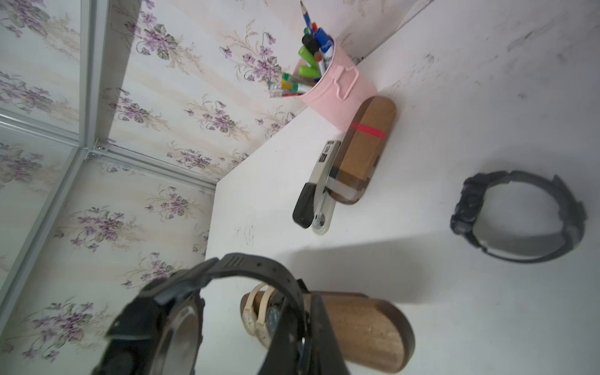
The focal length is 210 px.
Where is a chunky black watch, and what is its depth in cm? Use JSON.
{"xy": [469, 193], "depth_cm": 18.7}
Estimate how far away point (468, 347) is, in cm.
19.5
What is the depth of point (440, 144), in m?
0.26
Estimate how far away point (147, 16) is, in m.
0.38
